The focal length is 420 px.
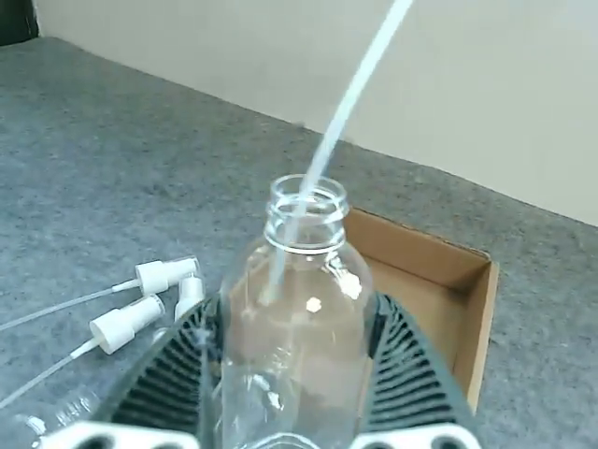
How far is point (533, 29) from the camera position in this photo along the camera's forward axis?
365 mm

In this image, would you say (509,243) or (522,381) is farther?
(509,243)

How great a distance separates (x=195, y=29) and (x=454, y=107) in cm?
32.7

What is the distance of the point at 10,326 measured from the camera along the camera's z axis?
10.42 inches

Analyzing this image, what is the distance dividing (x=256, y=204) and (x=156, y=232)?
0.092 m

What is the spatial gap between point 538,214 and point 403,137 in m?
0.161

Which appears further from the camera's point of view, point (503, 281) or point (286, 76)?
point (286, 76)

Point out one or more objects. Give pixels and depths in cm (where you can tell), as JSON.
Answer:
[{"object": "cardboard box", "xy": [439, 281], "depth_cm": 33.0}, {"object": "clear glass bottle", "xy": [296, 318]}]

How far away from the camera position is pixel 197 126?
49.2 cm

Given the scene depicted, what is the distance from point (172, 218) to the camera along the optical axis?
1.189 ft

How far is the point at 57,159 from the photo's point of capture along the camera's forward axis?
16.15 inches

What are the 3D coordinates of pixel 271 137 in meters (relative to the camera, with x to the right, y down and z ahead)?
(-0.045, -0.102, 0.491)

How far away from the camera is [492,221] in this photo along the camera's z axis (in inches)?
16.22

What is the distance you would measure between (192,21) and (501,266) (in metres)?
0.448

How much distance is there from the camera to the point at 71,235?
1.092 ft

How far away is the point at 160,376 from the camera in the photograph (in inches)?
3.52

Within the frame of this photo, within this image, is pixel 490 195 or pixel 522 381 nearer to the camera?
pixel 522 381

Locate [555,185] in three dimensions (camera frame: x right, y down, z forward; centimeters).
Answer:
(24.7, -4.0, 42.4)
